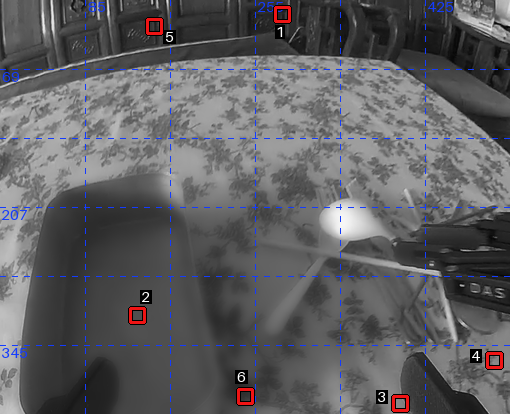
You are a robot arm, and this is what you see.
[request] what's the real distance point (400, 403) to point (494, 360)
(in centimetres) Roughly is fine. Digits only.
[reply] 11
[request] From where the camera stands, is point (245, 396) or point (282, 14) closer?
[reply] point (245, 396)
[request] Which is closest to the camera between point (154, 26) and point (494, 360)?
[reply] point (494, 360)
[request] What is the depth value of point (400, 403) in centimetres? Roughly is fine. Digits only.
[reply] 21
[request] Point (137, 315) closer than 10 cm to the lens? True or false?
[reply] false
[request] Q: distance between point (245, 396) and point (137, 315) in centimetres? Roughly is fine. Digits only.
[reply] 11
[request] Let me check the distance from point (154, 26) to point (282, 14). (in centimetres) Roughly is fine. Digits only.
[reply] 50
